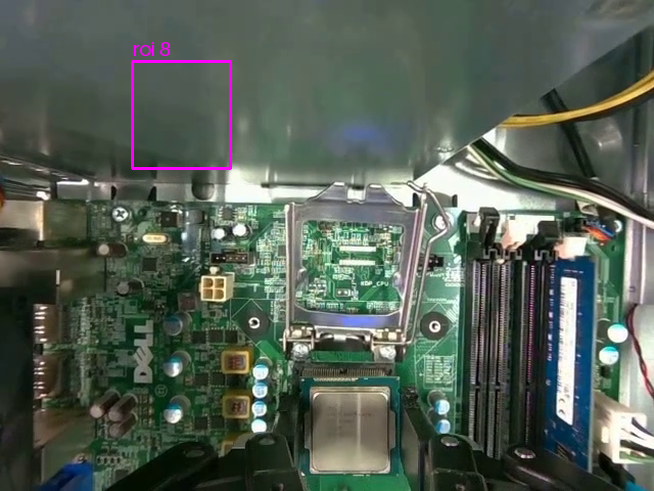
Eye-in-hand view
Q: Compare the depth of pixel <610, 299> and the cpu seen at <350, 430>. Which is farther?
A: pixel <610, 299>
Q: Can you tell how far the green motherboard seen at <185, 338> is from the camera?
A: roughly 168 mm
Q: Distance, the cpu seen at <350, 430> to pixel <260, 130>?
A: roughly 111 mm
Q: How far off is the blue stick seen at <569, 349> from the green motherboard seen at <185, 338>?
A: roughly 150 mm
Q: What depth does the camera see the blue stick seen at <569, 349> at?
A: roughly 147 mm
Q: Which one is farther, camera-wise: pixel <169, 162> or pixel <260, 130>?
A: pixel <169, 162>
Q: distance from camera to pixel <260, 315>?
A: roughly 168 mm
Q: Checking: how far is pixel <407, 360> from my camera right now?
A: roughly 169 mm
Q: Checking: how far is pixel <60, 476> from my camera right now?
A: roughly 161 mm
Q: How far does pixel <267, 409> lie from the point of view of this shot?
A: roughly 164 mm
